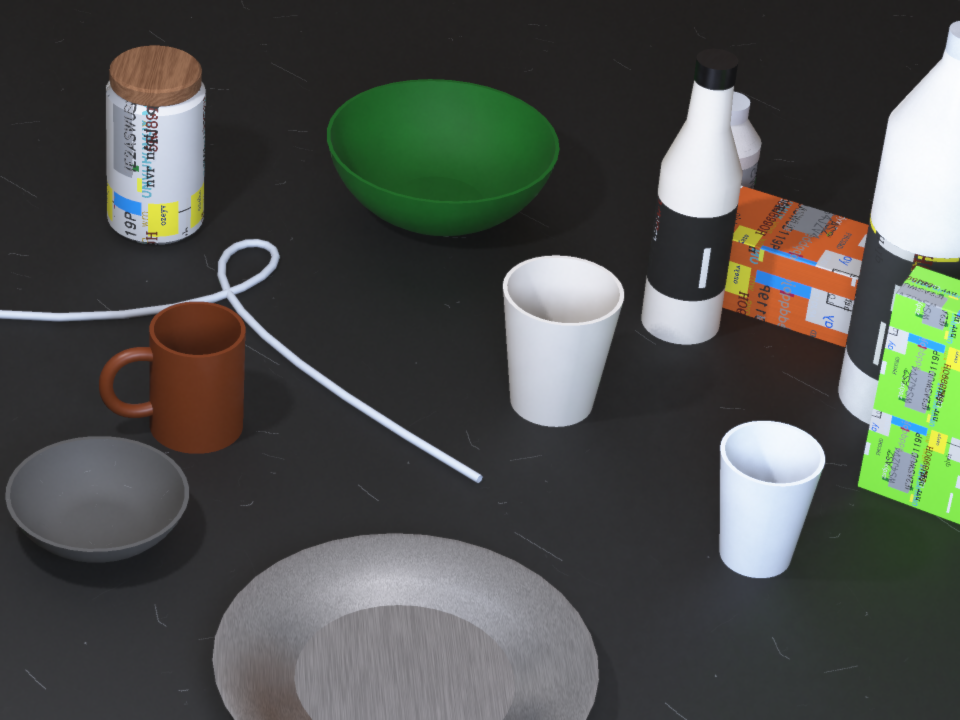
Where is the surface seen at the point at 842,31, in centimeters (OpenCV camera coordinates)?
(32.8, -29.7, 247.6)

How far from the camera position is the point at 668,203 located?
200.6 cm

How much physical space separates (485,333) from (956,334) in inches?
15.25

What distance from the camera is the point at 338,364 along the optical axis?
2017 millimetres

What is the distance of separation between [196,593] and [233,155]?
0.539 m

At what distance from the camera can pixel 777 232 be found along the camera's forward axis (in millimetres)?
2084

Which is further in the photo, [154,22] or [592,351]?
[154,22]

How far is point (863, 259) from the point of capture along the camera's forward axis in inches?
77.25

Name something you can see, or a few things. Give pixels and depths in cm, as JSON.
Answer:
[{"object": "mug", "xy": [188, 377], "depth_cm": 188.1}]

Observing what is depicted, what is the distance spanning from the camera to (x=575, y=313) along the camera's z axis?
199.1 centimetres

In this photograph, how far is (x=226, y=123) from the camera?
2.275 metres

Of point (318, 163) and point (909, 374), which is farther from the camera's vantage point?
point (318, 163)

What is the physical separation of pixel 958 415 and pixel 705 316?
0.836 feet

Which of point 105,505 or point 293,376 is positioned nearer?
point 105,505

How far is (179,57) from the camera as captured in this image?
2080 mm

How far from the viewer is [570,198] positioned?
222.0 centimetres

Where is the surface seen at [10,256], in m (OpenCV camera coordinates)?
(-0.360, -0.079, 2.098)

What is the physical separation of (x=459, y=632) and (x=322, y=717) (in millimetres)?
121
